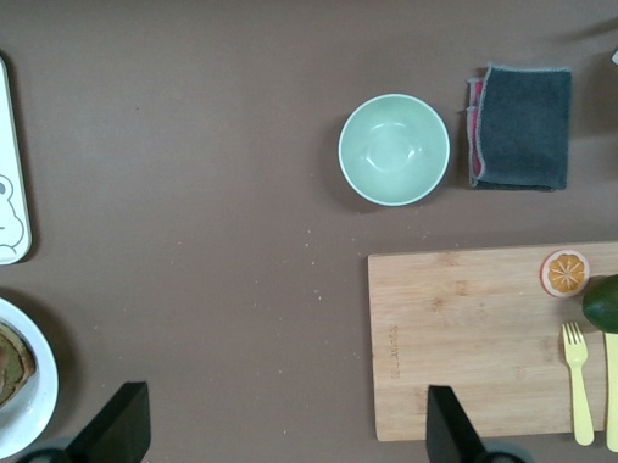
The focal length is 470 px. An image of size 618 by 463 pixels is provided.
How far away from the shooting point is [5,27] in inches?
22.45

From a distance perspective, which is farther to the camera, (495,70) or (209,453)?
(209,453)

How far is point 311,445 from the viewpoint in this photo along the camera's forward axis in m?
0.61

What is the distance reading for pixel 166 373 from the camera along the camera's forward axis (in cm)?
61.5

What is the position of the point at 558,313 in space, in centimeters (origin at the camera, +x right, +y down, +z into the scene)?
(30.2, 10.0, 55.9)

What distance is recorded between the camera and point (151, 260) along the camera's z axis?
0.60 m

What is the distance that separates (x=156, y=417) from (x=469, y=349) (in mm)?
412

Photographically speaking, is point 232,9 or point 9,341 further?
point 9,341

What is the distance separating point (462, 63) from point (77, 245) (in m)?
0.52

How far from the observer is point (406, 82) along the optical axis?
550mm

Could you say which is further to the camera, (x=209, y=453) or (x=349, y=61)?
(x=209, y=453)

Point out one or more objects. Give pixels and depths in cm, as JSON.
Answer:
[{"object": "yellow fork", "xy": [578, 379], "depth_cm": 56.5}, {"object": "orange slice", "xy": [566, 273], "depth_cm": 55.0}]

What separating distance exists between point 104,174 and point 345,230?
30.5 cm

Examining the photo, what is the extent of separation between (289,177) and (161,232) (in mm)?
174

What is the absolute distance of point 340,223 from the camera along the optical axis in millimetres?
576

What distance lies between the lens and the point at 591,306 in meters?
0.52

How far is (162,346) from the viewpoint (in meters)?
0.61

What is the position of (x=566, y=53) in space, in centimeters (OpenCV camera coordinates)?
(30.0, -20.8, 53.4)
